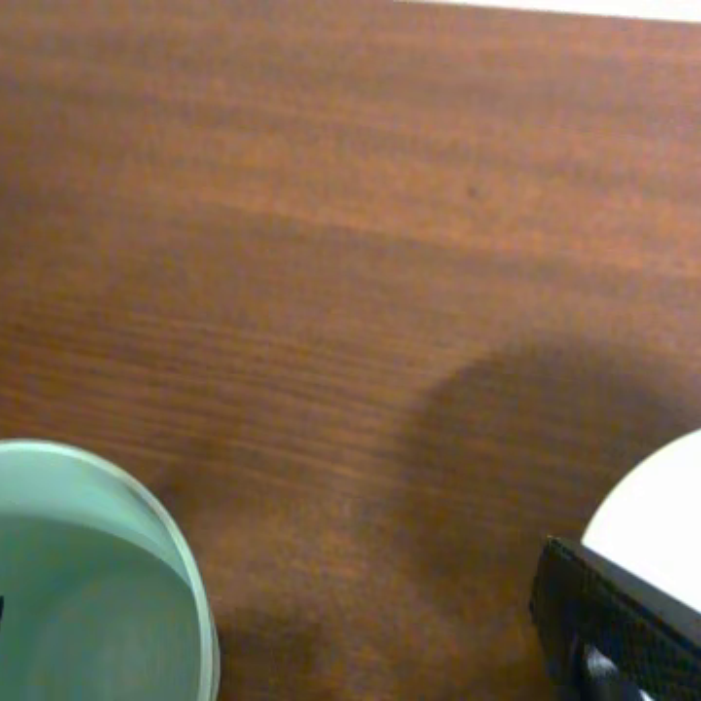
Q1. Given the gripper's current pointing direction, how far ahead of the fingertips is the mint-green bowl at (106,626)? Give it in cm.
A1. 6.4

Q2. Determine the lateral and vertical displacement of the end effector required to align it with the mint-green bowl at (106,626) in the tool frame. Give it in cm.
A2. 4.9 left, 8.6 down

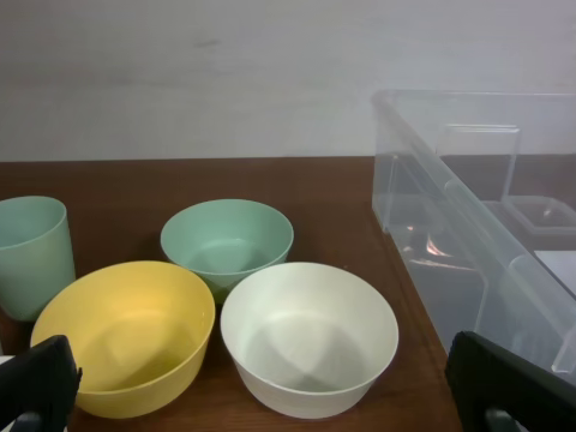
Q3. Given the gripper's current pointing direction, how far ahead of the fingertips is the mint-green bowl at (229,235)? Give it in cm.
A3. 29.4

